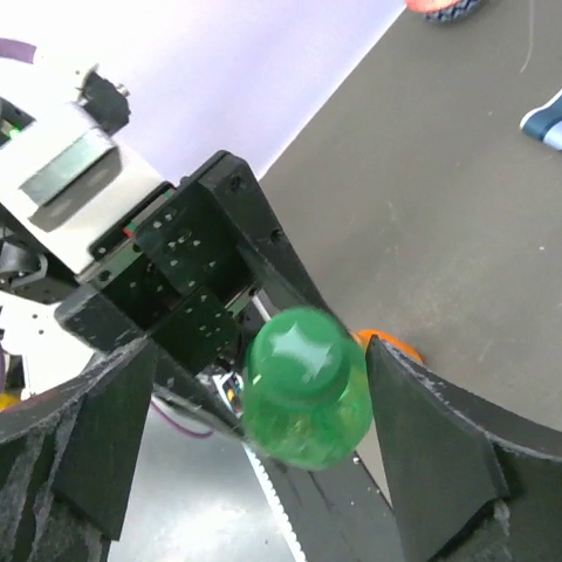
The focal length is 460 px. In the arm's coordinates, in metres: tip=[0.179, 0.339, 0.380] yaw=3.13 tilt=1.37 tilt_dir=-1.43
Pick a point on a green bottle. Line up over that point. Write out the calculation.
Green bottle: at (308, 403)
Going straight down, the gripper lands at: (510, 447)
Error right in the picture ~ 0.002 m
Error up in the picture ~ -0.014 m, after correcting for the viewing angle (in raw pixels, the point is above the landing spot)
Picture right, in the arm's axes = (cos(yaw), sin(yaw)) = (cos(3.13), sin(3.13)) = (-1.000, 0.012)
Picture up, in the arm's axes = (-sin(yaw), cos(yaw)) = (-0.012, -1.000)
Move = error right * picture right + error up * picture up = 0.002 * (-1.000, 0.012) + (-0.014) * (-0.012, -1.000) = (-0.002, 0.014) m
Target = tip + move = (0.179, 0.339) + (-0.002, 0.014) = (0.177, 0.353) m
Distance to move = sqrt((-0.002)**2 + 0.014**2) = 0.014 m
Lined up before the move (within 0.02 m)? 0.014 < 0.02, so yes
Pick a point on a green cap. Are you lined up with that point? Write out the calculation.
Green cap: at (289, 375)
Going straight down, the gripper lands at: (510, 447)
Error right in the picture ~ -0.001 m
Error up in the picture ~ -0.005 m, after correcting for the viewing angle (in raw pixels, the point is above the landing spot)
Picture right, in the arm's axes = (cos(yaw), sin(yaw)) = (cos(3.13), sin(3.13)) = (-1.000, 0.012)
Picture up, in the arm's axes = (-sin(yaw), cos(yaw)) = (-0.012, -1.000)
Move = error right * picture right + error up * picture up = -0.001 * (-1.000, 0.012) + (-0.005) * (-0.012, -1.000) = (0.001, 0.005) m
Target = tip + move = (0.179, 0.339) + (0.001, 0.005) = (0.180, 0.344) m
Distance to move = sqrt(0.001**2 + 0.005**2) = 0.005 m
Lined up (within 0.02 m)? 0.005 < 0.02, so yes
